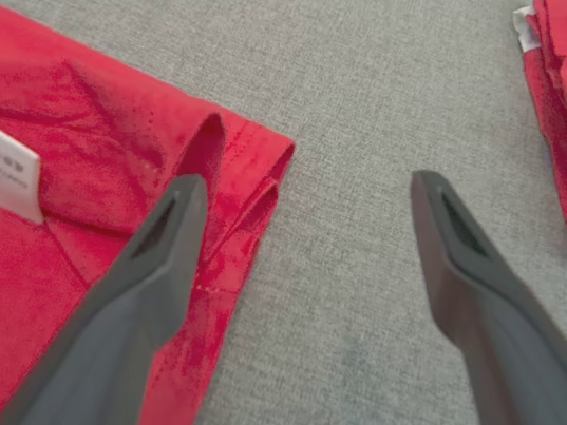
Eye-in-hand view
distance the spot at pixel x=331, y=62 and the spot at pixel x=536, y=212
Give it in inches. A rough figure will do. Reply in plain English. Estimated: 4 in.
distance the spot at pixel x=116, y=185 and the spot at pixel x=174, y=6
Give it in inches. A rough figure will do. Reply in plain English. Estimated: 5 in.
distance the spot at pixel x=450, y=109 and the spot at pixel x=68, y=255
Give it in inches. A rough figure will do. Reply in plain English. Estimated: 6 in.
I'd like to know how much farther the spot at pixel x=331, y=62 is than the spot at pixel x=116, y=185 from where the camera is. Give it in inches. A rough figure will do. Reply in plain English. Looks like 3 in.
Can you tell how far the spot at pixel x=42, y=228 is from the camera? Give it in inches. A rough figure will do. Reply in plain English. It's roughly 6 in from the lens.
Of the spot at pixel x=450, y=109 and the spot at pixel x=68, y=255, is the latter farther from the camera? No.
